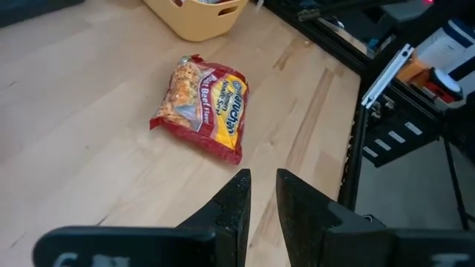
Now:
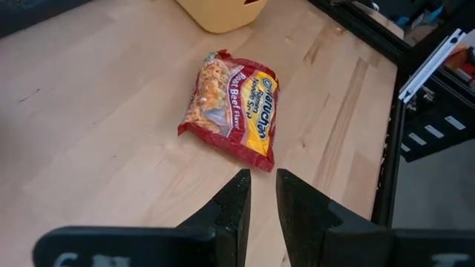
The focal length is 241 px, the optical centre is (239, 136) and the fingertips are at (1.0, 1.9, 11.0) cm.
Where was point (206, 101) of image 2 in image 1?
[178, 98]
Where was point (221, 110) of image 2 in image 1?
[192, 107]
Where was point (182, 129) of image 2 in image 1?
[154, 123]
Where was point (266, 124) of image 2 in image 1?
[235, 121]
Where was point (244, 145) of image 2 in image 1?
[214, 139]
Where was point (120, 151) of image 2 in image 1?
[92, 143]
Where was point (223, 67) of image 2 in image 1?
[195, 69]
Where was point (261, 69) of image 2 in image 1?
[232, 73]
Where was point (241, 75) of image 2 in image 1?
[212, 77]
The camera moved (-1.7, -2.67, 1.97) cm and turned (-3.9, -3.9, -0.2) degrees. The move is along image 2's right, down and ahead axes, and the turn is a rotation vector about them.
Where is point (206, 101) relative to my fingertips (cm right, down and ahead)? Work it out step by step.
Same point in image 1: (178, 98)
Lens distortion: small
Corrected for the turn = (178, 98) rotated by (3.9, 3.9, 0.2) degrees = (195, 81)
Parallax in y = 81 − 101 = -20 px
Pixels from centre = 81 − 136 = -55 px
Depth = (focal length × move down − pixels from centre × move ahead) ÷ parallax = (241 × (-2.67) − (-55) × 1.97) ÷ (-20) = (-643.47 − (-108.35)) ÷ (-20) = -535.12 ÷ (-20) = 26.8 cm
Right of the camera = (x − centre x) × depth ÷ focal length = (206 − 239) × 26.8 ÷ 241 = -3.7 cm
Down from the camera = (y − centre y) × depth ÷ focal length = (101 − 136) × 26.8 ÷ 241 = -3.9 cm
From the fingertips = (right, down, depth) − fingertips = (-3.7, -3.9, 26.8) − (1.0, 1.9, 11.0) = (-4.7, -5.8, 15.8) cm
Between the fingers? no
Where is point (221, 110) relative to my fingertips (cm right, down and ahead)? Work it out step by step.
Same point in image 1: (192, 107)
Lens distortion: small
Corrected for the turn = (192, 107) rotated by (3.9, 3.9, 0.2) degrees = (209, 90)
Parallax in y = 90 − 110 = -20 px
Pixels from centre = 90 − 136 = -46 px
Depth = (focal length × move down − pixels from centre × move ahead) ÷ parallax = (241 × (-2.67) − (-46) × 1.97) ÷ (-20) = (-643.47 − (-90.62)) ÷ (-20) = -552.85 ÷ (-20) = 27.6 cm
Right of the camera = (x − centre x) × depth ÷ focal length = (221 − 239) × 27.6 ÷ 241 = -2.1 cm
Down from the camera = (y − centre y) × depth ÷ focal length = (110 − 136) × 27.6 ÷ 241 = -3.0 cm
From the fingertips = (right, down, depth) − fingertips = (-2.1, -3.0, 27.6) − (1.0, 1.9, 11.0) = (-3.1, -4.9, 16.6) cm
Between the fingers? no
